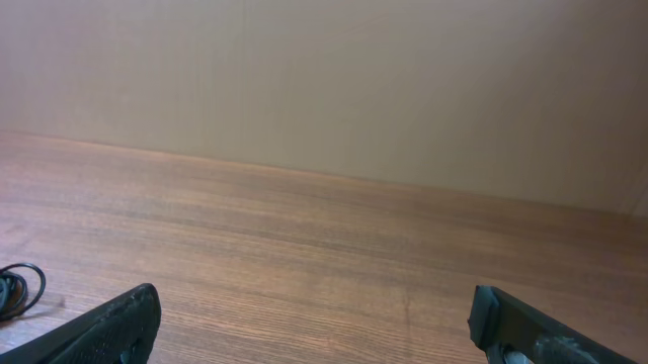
The range from the camera to the point at (151, 107) is 0.627 metres.
The distance separating the point at (360, 169) and the point at (299, 274) is roughly 0.304 metres.
The distance separating the point at (151, 107) and the point at (503, 102) is roughly 0.638 metres.
The distance from the camera to the point at (429, 209) is 0.544 metres.
Of the two, the point at (299, 274) and the point at (446, 150), the farther is the point at (446, 150).
Measured in 3D, the distance from the point at (214, 137) to the point at (429, 209) is 0.421 metres.
Measured from the camera, the point at (360, 169) is 0.630 metres away.
Of the point at (214, 137) and the point at (503, 102), the one nearer the lens is the point at (503, 102).
